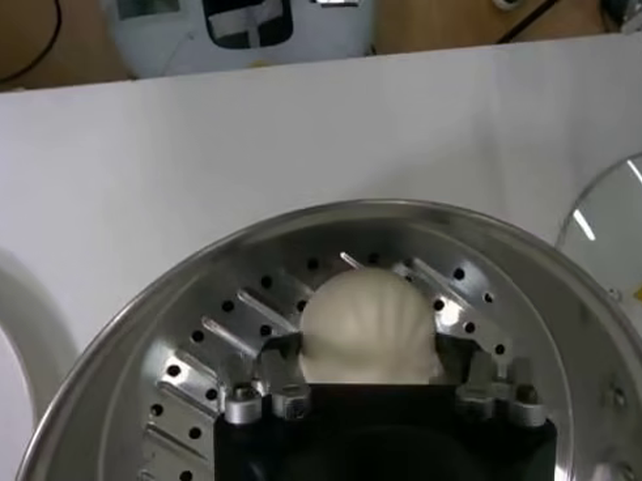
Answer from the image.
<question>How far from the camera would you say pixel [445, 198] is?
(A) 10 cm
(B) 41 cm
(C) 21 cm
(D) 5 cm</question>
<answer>B</answer>
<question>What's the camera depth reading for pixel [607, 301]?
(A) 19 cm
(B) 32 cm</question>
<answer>A</answer>
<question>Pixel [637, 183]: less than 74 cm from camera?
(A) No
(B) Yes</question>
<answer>B</answer>
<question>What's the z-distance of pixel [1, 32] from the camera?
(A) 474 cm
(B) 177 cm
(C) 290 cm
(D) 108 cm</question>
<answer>D</answer>
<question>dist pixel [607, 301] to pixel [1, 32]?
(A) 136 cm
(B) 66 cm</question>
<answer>A</answer>
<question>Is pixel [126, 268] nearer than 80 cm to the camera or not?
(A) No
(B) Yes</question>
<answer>B</answer>
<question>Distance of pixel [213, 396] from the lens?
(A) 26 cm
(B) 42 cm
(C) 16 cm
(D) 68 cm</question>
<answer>A</answer>
